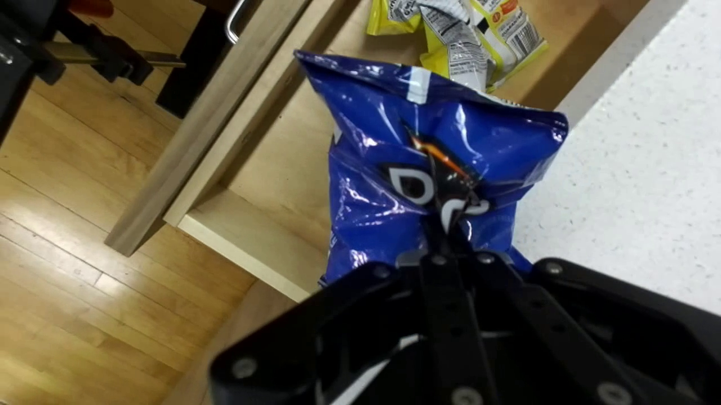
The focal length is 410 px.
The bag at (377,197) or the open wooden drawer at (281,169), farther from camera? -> the open wooden drawer
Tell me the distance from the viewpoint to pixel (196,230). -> 12.5 inches
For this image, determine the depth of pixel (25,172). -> 43.2 inches
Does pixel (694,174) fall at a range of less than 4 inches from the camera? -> no
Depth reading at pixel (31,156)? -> 42.8 inches
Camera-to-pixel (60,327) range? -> 49.9 inches
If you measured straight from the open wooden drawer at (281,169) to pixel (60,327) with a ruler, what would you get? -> 50.6 inches
